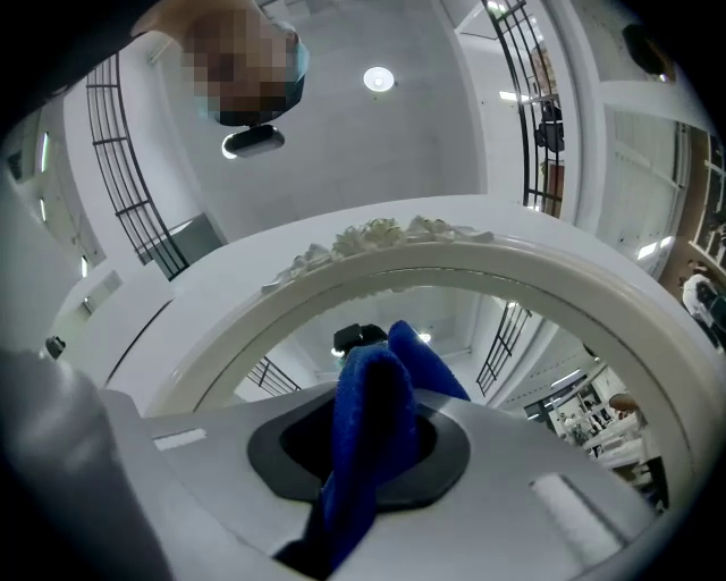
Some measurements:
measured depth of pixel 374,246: 225 mm
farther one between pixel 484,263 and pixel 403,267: pixel 403,267
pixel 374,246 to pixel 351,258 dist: 36 mm
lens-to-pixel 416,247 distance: 208 mm
